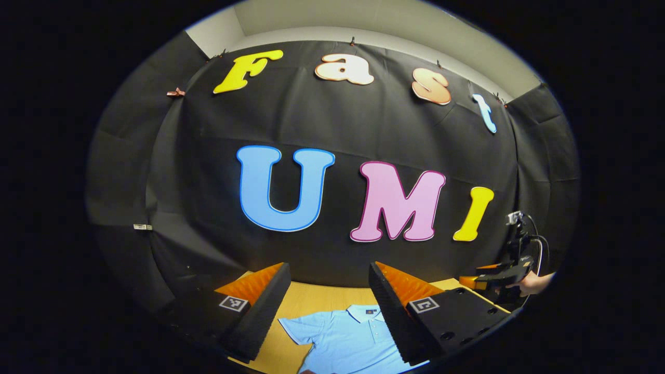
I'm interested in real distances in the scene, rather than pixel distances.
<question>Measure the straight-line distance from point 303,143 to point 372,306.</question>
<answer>It comes to 72.8 centimeters.</answer>
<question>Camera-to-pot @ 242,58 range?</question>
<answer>There isn't a pot in this view.</answer>
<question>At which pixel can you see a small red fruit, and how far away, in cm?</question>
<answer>I can't find the small red fruit in this picture.</answer>
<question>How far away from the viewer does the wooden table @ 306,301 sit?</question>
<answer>The wooden table @ 306,301 sits about 50.3 centimeters away.</answer>
